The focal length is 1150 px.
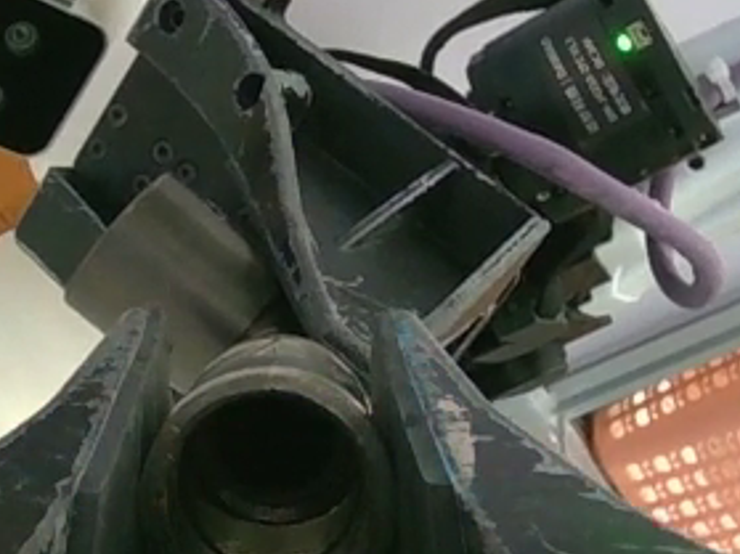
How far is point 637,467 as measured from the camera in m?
0.933

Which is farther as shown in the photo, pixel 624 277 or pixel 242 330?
pixel 624 277

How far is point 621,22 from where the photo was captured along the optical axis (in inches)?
11.90

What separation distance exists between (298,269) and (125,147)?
9.6 cm

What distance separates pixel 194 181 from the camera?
0.853ft

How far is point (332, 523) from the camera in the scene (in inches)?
4.73

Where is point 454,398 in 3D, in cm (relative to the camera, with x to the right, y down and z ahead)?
(0.8, 1.1, 11.1)

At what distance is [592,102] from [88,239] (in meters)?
0.137

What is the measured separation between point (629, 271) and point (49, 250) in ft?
0.893

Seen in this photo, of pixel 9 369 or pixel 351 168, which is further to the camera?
pixel 9 369

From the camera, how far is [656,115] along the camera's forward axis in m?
0.304

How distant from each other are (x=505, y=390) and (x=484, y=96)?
0.230 meters

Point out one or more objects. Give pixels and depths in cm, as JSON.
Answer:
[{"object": "stubby fitting", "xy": [274, 483], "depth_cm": 12.3}]

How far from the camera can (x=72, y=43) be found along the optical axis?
10.96 inches

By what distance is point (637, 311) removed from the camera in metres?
0.885

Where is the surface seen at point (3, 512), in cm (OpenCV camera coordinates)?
(-2.7, 1.7, 8.3)

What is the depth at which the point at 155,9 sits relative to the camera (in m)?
0.246
